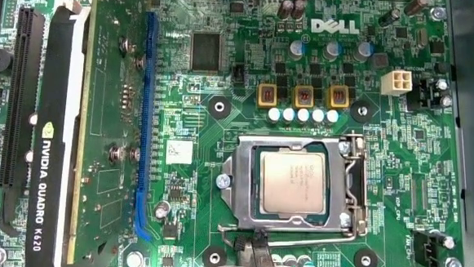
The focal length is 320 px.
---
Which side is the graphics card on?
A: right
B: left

B

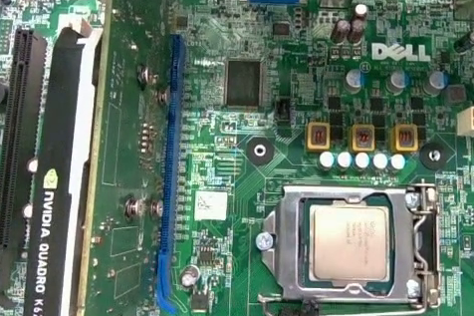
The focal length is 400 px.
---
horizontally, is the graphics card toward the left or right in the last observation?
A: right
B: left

B

